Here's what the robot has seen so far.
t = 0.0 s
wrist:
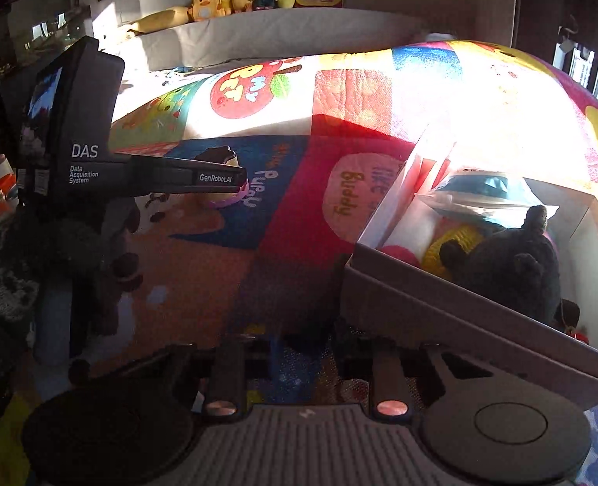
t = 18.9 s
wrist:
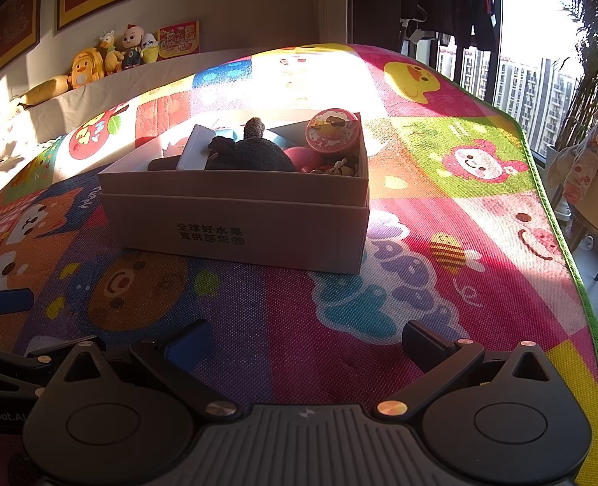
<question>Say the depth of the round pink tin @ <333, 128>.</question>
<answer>From the lens, the round pink tin @ <333, 128> is about 278 millimeters away.</answer>
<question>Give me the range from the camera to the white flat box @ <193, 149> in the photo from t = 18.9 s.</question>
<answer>The z-distance from the camera to the white flat box @ <193, 149> in the photo from t = 18.9 s is 180 millimeters.</answer>
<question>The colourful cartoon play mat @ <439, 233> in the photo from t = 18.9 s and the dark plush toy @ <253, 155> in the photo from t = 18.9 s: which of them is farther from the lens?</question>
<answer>Of the pair the colourful cartoon play mat @ <439, 233> in the photo from t = 18.9 s and the dark plush toy @ <253, 155> in the photo from t = 18.9 s, the one farther out is the colourful cartoon play mat.</answer>
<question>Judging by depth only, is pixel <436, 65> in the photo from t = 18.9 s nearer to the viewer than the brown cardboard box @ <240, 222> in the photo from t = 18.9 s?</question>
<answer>no</answer>
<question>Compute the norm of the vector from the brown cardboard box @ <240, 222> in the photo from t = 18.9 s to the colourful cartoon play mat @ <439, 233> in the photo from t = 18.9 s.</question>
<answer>The vector from the brown cardboard box @ <240, 222> in the photo from t = 18.9 s to the colourful cartoon play mat @ <439, 233> in the photo from t = 18.9 s has a length of 167 millimeters.</answer>
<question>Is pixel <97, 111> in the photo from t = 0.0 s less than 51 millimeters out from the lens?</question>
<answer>no</answer>
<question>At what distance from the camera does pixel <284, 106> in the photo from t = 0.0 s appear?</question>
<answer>From where the picture was taken, pixel <284, 106> in the photo from t = 0.0 s is about 354 millimeters away.</answer>
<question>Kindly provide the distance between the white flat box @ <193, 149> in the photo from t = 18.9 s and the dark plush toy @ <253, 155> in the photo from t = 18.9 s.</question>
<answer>From the white flat box @ <193, 149> in the photo from t = 18.9 s to the dark plush toy @ <253, 155> in the photo from t = 18.9 s it is 42 millimeters.</answer>
